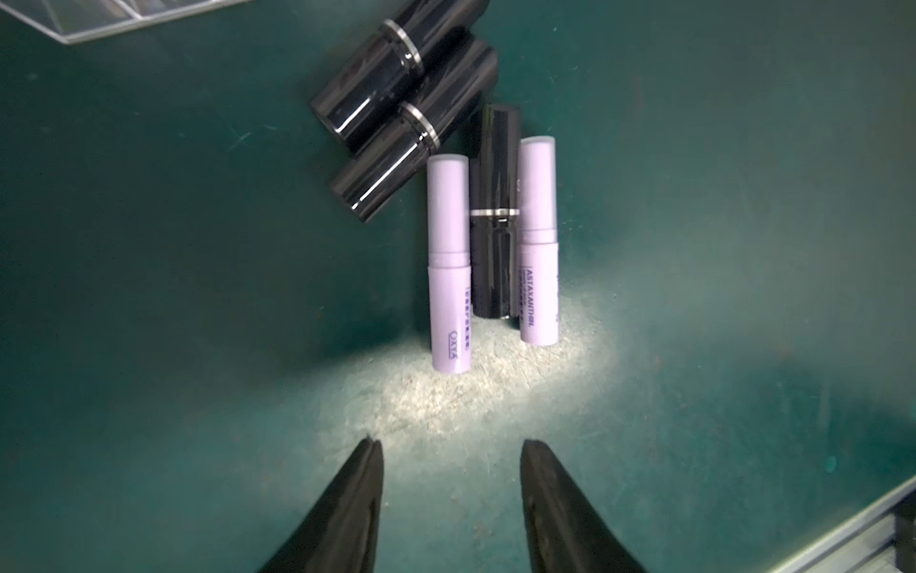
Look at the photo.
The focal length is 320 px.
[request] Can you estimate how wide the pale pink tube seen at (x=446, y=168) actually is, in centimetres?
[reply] Around 1.6 centimetres across.
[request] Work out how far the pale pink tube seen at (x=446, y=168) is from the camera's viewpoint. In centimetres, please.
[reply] Somewhere near 12.1 centimetres.
